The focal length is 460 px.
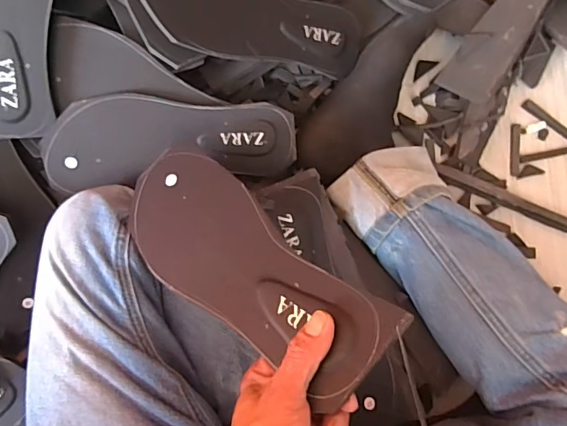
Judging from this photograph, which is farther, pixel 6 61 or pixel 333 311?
pixel 6 61

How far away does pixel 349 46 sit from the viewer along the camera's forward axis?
515 millimetres

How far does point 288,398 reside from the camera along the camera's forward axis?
27.4 centimetres

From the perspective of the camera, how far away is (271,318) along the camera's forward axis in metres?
0.317

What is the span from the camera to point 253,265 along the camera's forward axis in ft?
1.121

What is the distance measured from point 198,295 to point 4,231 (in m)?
0.212

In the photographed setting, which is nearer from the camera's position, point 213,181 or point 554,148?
point 213,181

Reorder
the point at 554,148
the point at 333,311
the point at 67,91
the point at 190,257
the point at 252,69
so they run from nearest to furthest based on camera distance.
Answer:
the point at 333,311 → the point at 190,257 → the point at 67,91 → the point at 252,69 → the point at 554,148

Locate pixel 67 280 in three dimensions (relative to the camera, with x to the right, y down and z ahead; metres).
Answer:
(-0.182, 0.057, 0.379)

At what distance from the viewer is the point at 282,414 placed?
270 millimetres

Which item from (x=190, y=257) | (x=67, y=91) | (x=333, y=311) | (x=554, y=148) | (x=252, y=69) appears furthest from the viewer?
(x=554, y=148)

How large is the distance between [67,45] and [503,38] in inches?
18.67

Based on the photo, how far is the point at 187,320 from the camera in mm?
416

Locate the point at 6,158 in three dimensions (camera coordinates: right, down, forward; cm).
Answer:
(-27.8, -5.5, 44.3)

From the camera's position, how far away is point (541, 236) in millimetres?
550

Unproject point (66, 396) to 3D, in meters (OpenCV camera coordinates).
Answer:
(-0.180, 0.151, 0.376)

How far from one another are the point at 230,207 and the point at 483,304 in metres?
0.243

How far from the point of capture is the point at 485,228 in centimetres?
45.9

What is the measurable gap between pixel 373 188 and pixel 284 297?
0.192 m

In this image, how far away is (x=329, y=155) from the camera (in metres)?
0.484

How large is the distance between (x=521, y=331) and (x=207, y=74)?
395mm

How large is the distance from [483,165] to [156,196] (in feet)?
1.277

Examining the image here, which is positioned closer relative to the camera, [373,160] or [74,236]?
[74,236]
